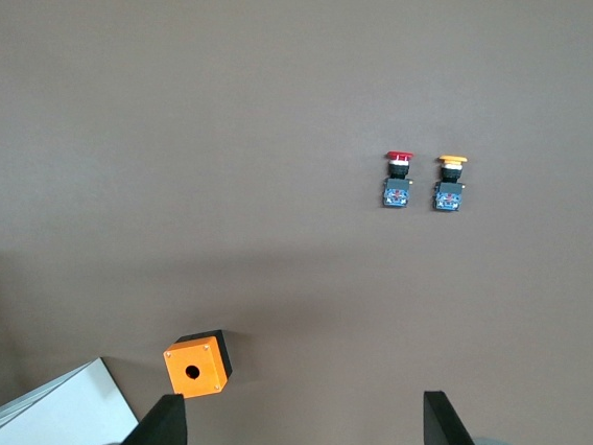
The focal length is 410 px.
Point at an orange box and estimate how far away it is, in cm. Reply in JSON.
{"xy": [197, 359], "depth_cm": 59.4}
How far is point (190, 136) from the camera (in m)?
0.603
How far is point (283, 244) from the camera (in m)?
0.624
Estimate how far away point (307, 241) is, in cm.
62.2
